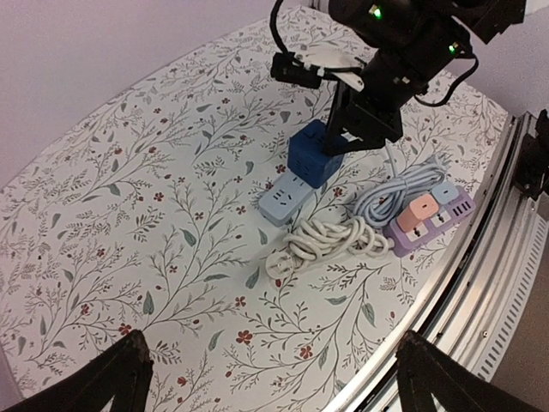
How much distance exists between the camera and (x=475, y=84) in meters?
0.629

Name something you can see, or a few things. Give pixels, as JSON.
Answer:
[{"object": "grey-blue cord", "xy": [399, 189]}]

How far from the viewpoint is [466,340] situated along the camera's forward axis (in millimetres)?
307

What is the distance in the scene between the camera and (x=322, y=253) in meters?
0.370

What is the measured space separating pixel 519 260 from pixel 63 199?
2.620ft

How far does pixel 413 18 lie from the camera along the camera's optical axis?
0.178 meters

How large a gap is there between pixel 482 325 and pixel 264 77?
0.602 metres

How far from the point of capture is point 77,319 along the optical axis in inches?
13.27

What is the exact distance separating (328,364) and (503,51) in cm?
79.0

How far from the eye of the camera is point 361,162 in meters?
0.462

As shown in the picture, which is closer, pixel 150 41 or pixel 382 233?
pixel 382 233

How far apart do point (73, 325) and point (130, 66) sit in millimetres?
541

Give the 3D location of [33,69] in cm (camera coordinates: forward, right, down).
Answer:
(39.4, -46.0, -25.3)

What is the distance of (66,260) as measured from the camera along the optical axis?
1.261 feet

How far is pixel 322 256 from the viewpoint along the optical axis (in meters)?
0.374

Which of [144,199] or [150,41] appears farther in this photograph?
[150,41]

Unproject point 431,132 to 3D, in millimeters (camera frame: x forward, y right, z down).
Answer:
(497, 308, -133)

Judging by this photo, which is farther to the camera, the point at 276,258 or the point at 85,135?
the point at 85,135
